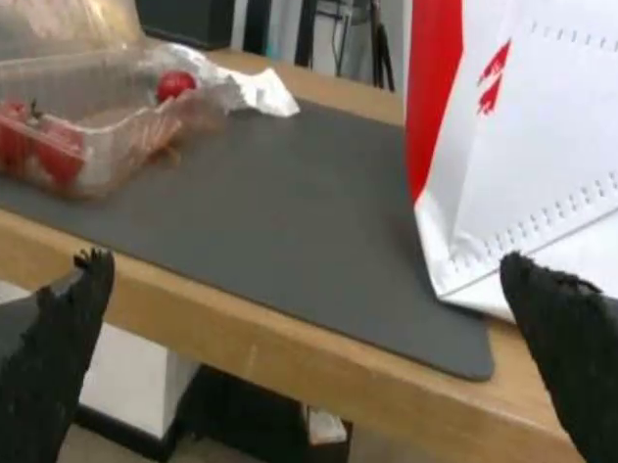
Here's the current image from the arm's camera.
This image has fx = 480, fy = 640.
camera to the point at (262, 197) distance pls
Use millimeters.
292 millimeters

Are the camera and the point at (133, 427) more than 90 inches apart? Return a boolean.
false

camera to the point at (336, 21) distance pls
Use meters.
1.983 meters

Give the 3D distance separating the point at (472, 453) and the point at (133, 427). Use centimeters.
110.6 centimeters

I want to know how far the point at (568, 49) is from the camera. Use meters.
0.200 meters

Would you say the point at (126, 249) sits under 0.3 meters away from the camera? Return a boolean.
true

